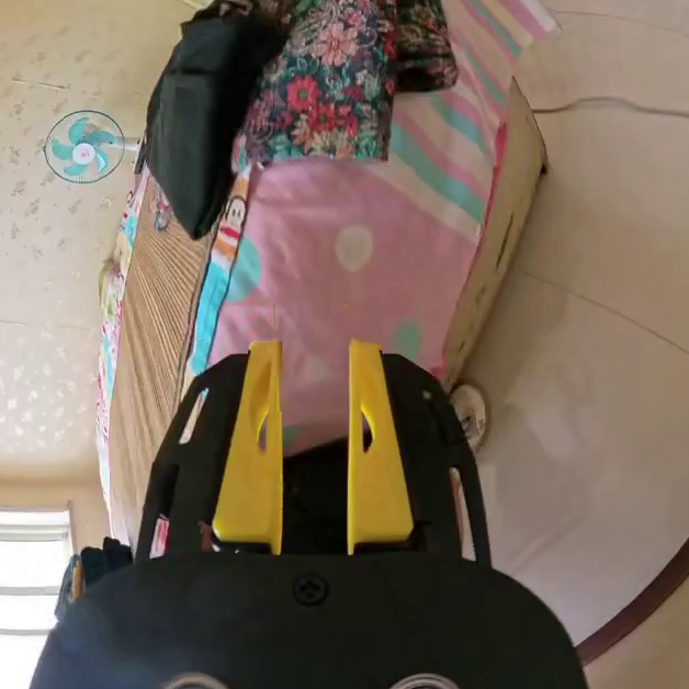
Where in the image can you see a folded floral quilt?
(331, 34)

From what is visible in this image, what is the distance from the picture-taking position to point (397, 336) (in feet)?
1.366

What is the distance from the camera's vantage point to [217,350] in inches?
11.60

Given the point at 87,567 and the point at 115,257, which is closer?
the point at 87,567

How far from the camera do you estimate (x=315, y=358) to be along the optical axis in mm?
338

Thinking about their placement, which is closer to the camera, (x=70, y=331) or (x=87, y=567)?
(x=87, y=567)

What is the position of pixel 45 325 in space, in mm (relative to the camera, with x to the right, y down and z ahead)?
(-1768, -132, 1288)

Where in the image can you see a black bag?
(200, 111)

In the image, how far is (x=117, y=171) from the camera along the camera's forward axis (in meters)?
1.226

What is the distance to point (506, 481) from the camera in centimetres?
74.0

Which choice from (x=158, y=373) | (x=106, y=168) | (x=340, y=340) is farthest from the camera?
(x=106, y=168)

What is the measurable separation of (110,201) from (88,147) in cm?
33.2

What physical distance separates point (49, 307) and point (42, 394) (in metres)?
0.635

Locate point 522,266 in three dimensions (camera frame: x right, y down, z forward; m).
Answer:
(0.497, -0.217, 0.773)

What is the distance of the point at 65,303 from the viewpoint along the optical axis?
52.36 inches

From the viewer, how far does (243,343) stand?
29.4 cm

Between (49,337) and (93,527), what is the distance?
1438 mm

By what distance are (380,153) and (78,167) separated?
1.767 m

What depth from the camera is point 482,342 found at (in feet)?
2.754
